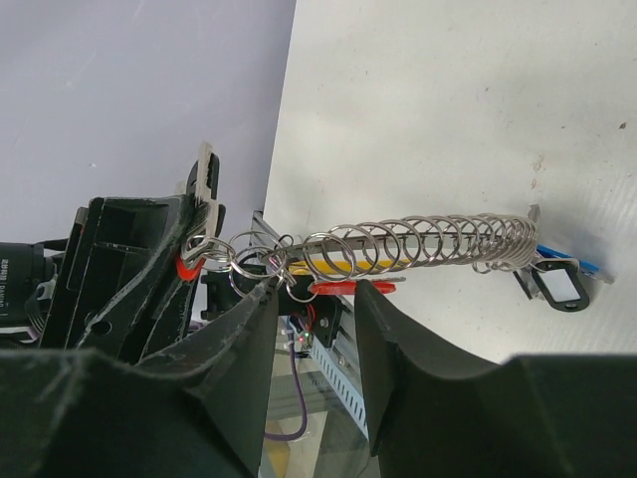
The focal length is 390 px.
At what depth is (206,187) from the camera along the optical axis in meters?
0.154

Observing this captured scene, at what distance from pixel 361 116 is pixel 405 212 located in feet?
0.503

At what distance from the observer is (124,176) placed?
70.6 cm

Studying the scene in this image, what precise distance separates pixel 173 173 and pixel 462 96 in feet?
1.881

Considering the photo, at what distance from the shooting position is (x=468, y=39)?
332 mm

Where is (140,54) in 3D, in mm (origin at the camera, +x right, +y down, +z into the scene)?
(-306, -320, 654)

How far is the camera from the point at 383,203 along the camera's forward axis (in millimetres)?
430

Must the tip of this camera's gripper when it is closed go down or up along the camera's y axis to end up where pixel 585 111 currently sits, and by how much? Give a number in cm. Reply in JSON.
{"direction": "up", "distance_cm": 10.1}

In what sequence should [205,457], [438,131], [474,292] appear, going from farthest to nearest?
1. [438,131]
2. [474,292]
3. [205,457]

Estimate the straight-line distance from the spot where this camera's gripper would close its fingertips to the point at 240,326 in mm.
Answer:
57

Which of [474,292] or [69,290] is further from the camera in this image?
[474,292]

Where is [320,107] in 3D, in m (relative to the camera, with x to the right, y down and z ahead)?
(0.001, -0.202, 0.579)

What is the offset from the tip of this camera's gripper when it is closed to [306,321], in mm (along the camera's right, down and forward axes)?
(-19, 101, 431)

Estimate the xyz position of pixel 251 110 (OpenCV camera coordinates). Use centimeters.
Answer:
(-13.6, -26.0, 76.4)

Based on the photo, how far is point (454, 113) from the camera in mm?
342

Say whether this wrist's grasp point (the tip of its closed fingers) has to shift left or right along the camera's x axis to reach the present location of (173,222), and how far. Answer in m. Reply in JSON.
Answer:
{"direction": "left", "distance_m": 0.059}

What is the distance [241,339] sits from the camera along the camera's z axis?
0.286 feet

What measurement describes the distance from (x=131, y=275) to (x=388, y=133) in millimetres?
318

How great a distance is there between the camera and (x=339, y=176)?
0.519 meters

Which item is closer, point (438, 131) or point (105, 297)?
point (105, 297)

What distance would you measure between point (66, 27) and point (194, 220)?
655 millimetres

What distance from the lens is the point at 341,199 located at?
0.514 meters

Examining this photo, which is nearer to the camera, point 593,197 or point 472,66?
point 593,197

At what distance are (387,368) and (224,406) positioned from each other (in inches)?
1.33

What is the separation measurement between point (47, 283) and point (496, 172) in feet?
1.077

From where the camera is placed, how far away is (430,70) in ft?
1.219

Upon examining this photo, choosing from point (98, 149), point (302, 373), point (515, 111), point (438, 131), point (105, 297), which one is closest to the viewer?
point (105, 297)
